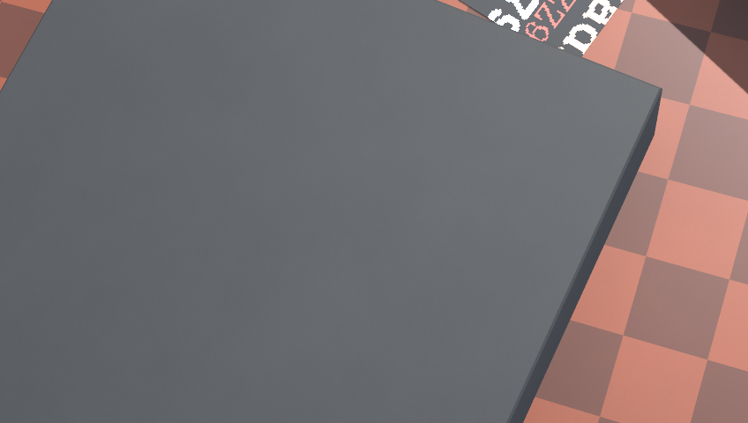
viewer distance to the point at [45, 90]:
19.8 in
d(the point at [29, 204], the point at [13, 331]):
1.7 in
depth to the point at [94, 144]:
19.5 in
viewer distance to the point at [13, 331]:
18.9 in
